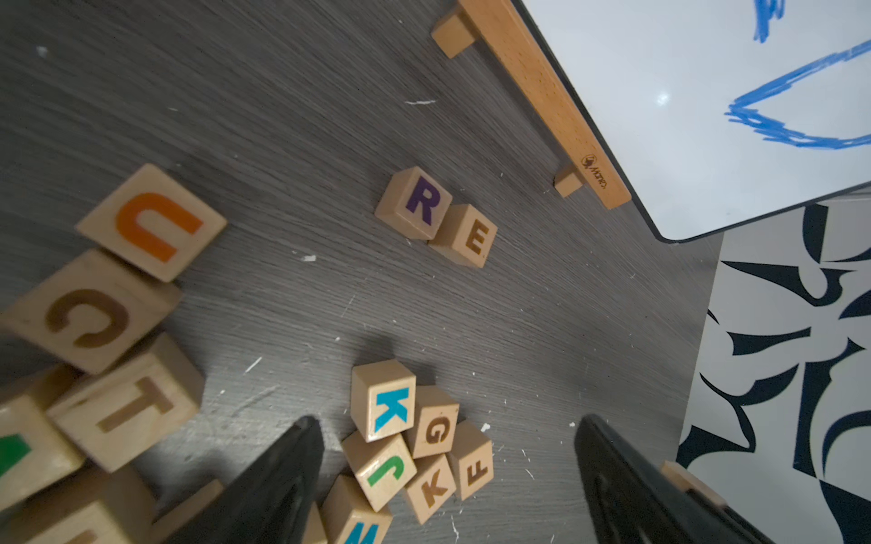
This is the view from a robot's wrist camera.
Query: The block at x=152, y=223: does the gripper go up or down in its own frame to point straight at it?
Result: Up
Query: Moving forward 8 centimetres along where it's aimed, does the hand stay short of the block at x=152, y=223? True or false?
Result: False
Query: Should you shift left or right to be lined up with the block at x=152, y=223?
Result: Left
